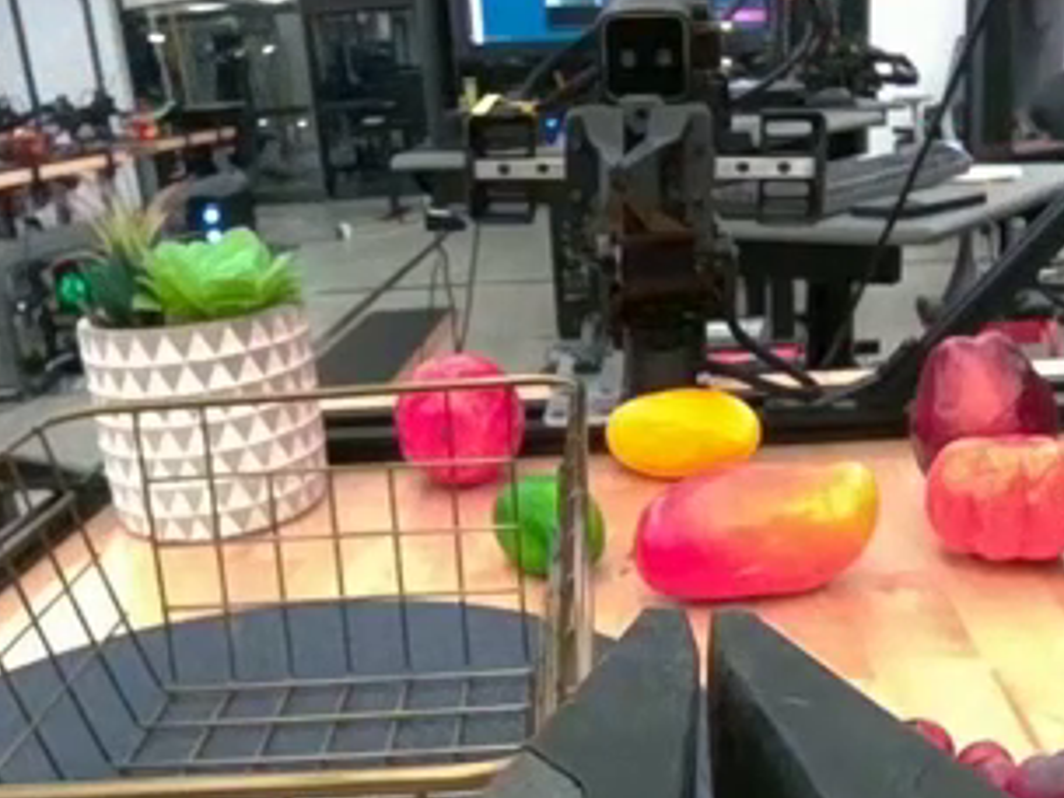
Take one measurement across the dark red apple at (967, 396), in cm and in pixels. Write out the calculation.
Actual size ≈ 6.9 cm
Edge pixels: (910, 411), (1039, 378)
Size in pixels = √((1039 - 910)² + (411 - 378)²) = 133 px
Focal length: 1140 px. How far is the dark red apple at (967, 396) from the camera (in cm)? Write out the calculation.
Distance = focal length × actual size / size in pixels = 1140 × 6.9 / 133 = 59.1 cm
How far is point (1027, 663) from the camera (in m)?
0.465
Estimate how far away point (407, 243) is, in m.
5.839
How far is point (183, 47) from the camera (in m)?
5.376
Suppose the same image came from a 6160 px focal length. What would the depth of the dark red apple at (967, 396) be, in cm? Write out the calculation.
Distance = focal length × actual size / size in pixels = 6160 × 6.9 / 133 = 319.6 cm
